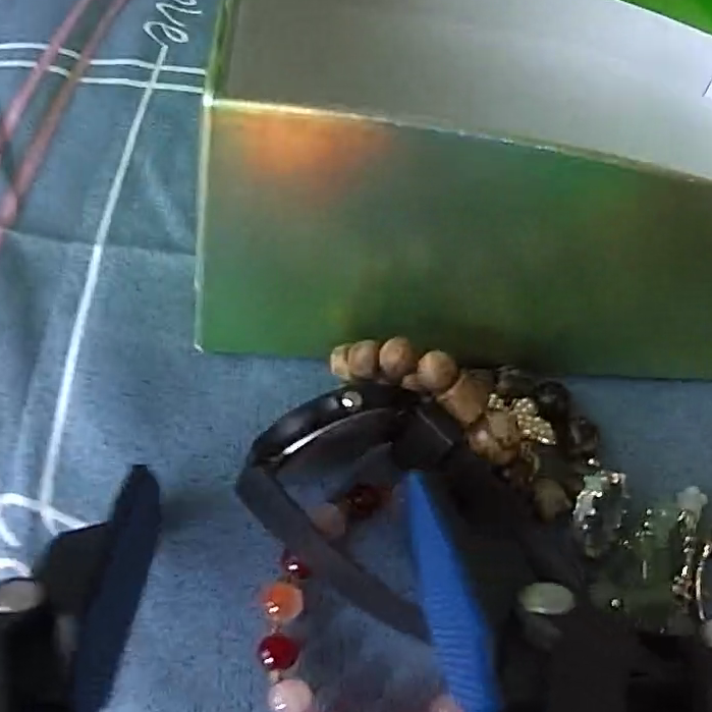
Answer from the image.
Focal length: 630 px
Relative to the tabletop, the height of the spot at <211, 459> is 0.0 centimeters.
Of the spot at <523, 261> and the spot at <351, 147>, the spot at <351, 147> is higher.
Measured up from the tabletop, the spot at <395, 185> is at 6.1 centimeters.
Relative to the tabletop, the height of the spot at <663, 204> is 6.8 centimeters.
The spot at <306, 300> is 2.6 centimeters above the tabletop.
